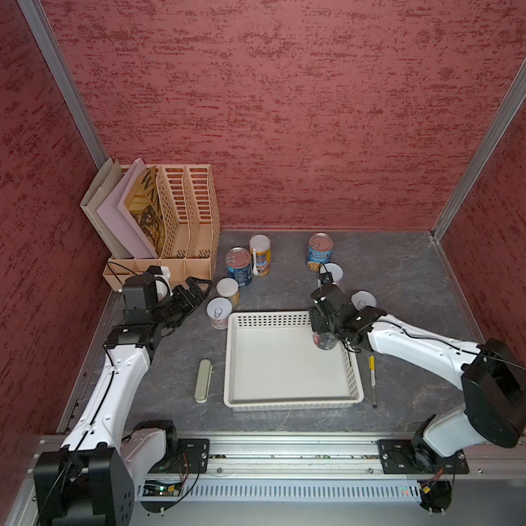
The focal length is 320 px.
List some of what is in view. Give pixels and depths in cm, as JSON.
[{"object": "yellow black patterned magazine", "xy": [145, 202], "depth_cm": 100.4}, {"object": "beige oblong case", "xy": [205, 367], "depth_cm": 85.7}, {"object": "beige folder", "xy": [110, 174], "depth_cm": 95.7}, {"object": "yellow capped pen", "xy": [372, 359], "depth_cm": 89.9}, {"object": "pink folder", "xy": [115, 211], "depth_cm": 88.1}]
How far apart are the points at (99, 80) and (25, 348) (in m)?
0.70
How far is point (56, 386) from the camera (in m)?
0.82
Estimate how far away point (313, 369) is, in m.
0.89
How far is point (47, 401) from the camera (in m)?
0.79
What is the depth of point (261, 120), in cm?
92.4
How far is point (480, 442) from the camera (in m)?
0.53
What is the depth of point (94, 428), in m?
0.43
